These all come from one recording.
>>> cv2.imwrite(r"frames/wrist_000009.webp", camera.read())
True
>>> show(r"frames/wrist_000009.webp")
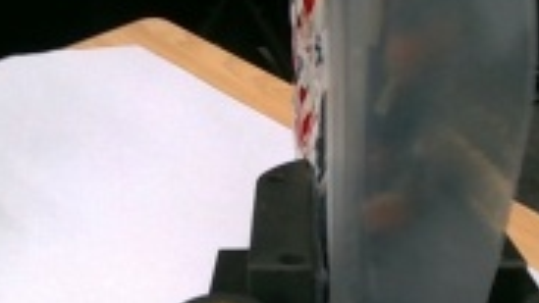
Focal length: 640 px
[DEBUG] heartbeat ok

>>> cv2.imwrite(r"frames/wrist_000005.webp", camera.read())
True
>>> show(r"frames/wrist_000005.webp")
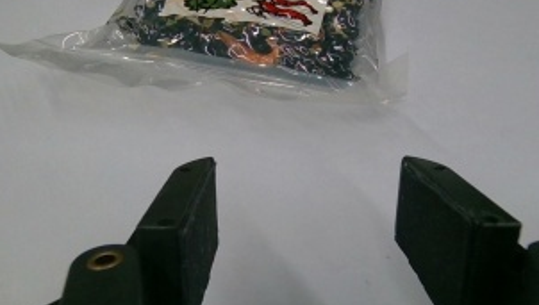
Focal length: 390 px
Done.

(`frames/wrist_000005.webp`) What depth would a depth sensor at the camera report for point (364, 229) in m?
Point (364, 229) lies at roughly 0.153 m from the camera.
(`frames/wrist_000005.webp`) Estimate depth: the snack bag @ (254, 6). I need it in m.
The estimated depth of the snack bag @ (254, 6) from the camera is 0.243 m.
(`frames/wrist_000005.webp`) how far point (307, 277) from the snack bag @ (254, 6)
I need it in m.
The real-world distance between point (307, 277) and the snack bag @ (254, 6) is approximately 0.173 m.
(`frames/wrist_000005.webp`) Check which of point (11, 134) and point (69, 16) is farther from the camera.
Between point (69, 16) and point (11, 134), the one that lies farther from the camera is point (69, 16).
